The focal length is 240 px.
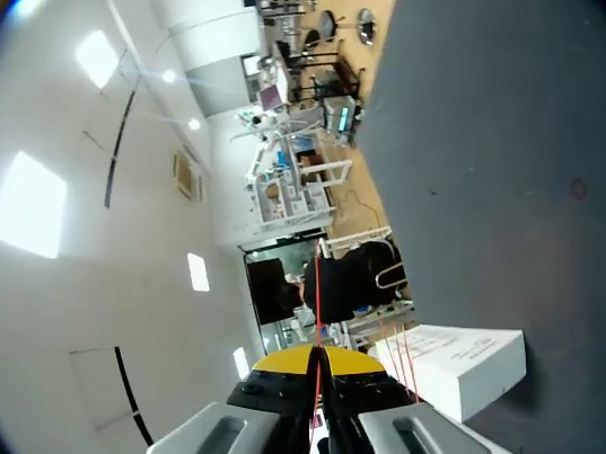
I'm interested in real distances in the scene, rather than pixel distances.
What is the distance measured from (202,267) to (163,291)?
4.786 feet

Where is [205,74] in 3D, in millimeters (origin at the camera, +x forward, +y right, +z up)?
(4140, -2174, 3365)

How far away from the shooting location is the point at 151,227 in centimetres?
251.4

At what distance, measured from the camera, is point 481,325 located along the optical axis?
0.241 m

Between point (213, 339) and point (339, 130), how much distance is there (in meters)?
3.611

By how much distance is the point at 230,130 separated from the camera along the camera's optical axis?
5.223 metres

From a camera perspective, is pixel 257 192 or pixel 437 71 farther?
pixel 257 192

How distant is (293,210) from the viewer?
4.853 m

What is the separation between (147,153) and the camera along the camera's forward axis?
2590 millimetres

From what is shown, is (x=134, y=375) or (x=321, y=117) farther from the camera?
(x=321, y=117)

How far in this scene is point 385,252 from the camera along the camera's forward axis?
1404mm

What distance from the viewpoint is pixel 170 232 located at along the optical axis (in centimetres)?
300.8

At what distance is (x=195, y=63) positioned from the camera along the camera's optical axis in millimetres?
3780

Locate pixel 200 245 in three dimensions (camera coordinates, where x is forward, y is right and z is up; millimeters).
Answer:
(4004, -1853, -299)

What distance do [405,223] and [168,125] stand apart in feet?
13.708

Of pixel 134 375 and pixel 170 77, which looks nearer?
pixel 134 375

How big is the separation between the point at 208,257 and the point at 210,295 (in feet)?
2.476

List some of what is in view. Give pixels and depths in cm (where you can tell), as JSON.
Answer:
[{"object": "white block", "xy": [449, 370], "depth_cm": 17.3}, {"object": "thin red strand", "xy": [317, 296]}]
